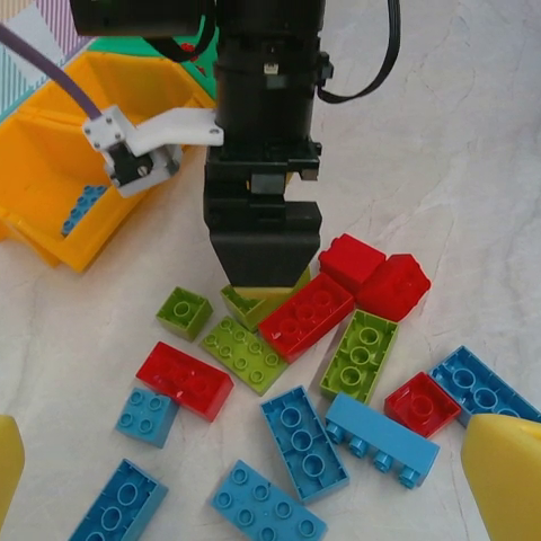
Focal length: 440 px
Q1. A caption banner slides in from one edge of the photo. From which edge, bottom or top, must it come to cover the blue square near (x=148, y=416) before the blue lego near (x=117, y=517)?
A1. Top.

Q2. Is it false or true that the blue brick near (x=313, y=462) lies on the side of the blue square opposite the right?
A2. False.

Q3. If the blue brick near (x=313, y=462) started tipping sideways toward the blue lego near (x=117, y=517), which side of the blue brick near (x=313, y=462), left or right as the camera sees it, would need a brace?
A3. Left.

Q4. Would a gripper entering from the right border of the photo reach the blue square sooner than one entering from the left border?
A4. No.

